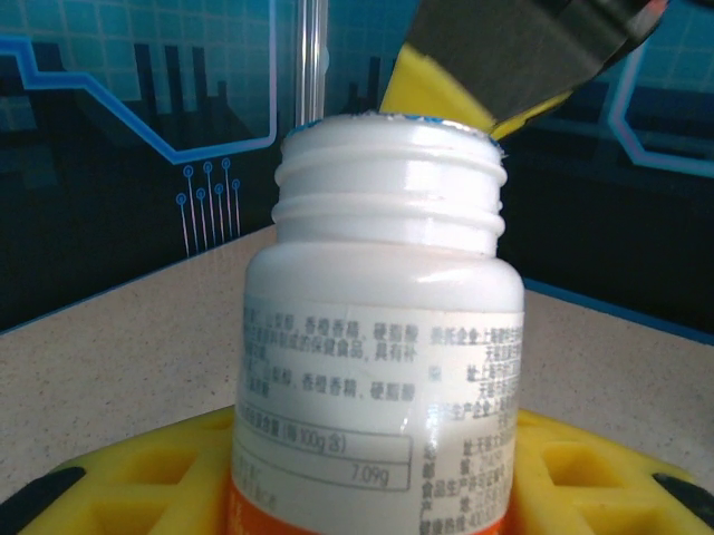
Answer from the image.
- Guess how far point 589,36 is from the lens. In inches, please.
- 4.9 inches
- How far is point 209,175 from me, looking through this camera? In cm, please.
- 68.7 centimeters
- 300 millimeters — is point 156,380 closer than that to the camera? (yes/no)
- no
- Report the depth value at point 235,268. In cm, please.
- 65.5 centimeters
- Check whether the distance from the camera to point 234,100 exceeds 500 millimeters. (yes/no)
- yes
